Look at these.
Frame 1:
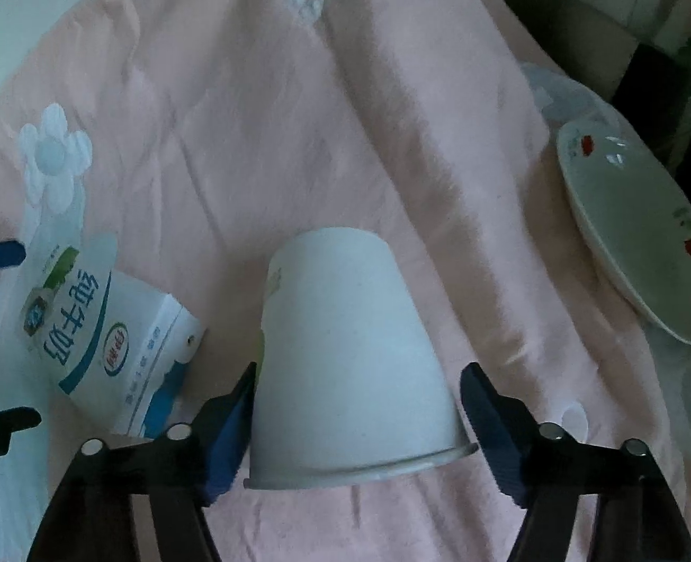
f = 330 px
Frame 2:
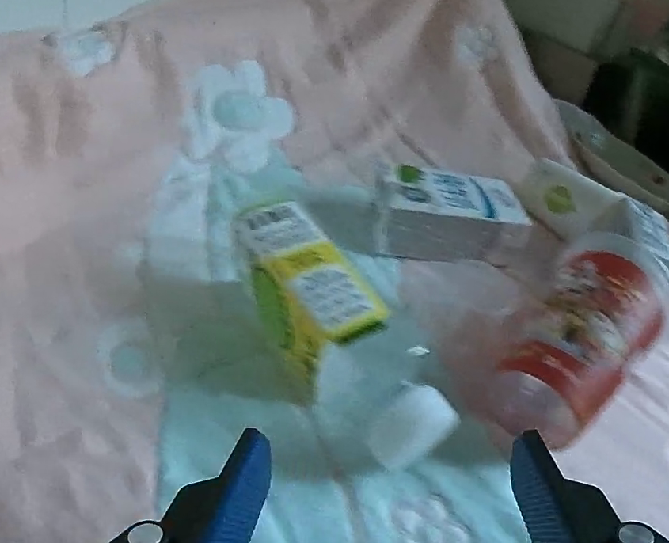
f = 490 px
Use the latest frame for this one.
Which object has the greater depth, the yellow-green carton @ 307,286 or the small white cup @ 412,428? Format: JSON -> {"result": "yellow-green carton"}
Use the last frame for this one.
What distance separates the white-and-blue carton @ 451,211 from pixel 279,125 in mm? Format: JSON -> {"result_mm": 173}
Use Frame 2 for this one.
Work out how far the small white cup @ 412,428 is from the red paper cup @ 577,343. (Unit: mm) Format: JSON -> {"result_mm": 94}
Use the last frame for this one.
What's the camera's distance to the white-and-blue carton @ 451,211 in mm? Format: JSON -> {"result_mm": 320}
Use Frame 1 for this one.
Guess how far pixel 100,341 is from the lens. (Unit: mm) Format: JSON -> {"result_mm": 97}
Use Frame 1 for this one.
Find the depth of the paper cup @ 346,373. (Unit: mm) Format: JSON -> {"result_mm": 76}
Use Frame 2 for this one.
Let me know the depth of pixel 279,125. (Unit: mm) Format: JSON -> {"result_mm": 404}
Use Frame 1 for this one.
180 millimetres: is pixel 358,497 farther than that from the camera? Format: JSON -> {"result": false}
